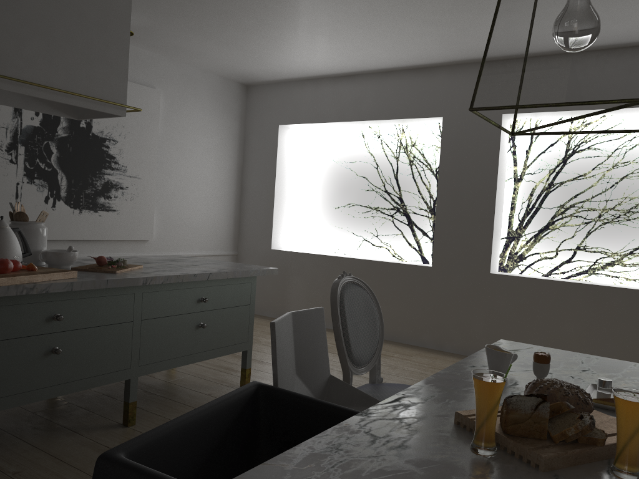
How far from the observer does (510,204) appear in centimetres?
472

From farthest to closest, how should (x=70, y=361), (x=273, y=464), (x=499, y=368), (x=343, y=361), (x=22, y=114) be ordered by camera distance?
(x=22, y=114)
(x=70, y=361)
(x=343, y=361)
(x=499, y=368)
(x=273, y=464)

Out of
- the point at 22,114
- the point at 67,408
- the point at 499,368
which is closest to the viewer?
the point at 499,368

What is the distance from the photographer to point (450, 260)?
4586mm

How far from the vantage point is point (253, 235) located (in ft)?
18.9

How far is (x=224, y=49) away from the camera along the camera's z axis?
4567mm

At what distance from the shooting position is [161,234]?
5026mm

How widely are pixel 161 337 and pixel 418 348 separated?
2.52 meters

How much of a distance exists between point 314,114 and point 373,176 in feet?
2.72

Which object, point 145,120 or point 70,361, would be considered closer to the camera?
point 70,361

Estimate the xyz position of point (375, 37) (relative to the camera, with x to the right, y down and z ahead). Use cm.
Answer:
(41, -147, 401)

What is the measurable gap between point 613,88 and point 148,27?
3.88m

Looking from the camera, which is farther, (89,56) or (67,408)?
(67,408)

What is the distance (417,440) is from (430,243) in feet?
13.2

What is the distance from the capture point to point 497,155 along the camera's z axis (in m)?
4.37

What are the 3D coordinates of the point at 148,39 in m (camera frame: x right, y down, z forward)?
(-1.37, -1.60, 4.43)

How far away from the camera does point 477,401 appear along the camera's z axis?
44.2 inches

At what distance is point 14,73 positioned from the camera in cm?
231

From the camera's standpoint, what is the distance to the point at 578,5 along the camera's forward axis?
0.98 m

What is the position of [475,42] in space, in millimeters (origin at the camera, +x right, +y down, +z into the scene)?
(1120, -1420, 3979)

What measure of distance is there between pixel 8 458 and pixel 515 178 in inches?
160

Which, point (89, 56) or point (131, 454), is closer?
point (131, 454)

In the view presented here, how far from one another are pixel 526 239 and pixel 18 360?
3.86 metres
